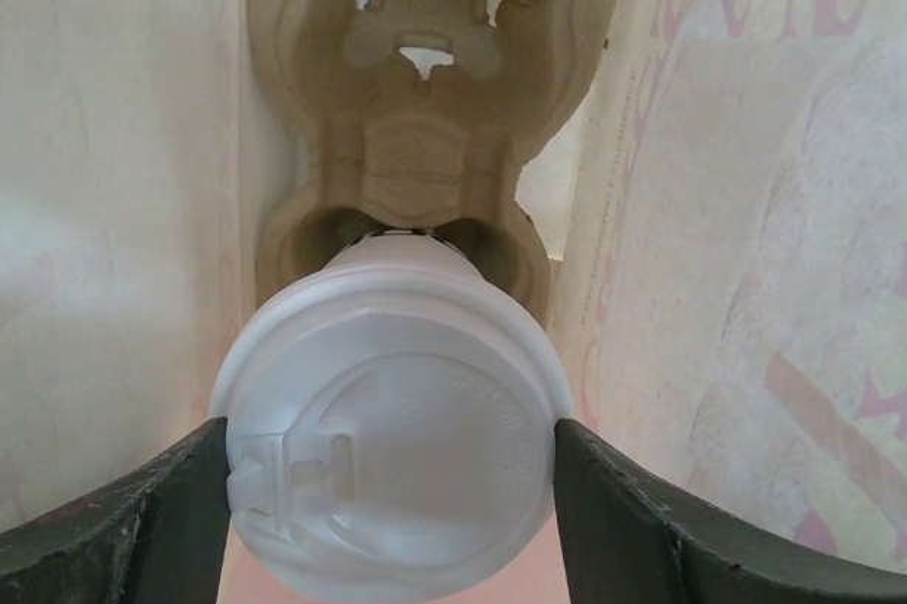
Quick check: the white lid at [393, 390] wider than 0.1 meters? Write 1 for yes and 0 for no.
0
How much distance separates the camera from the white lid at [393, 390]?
Approx. 0.128 meters
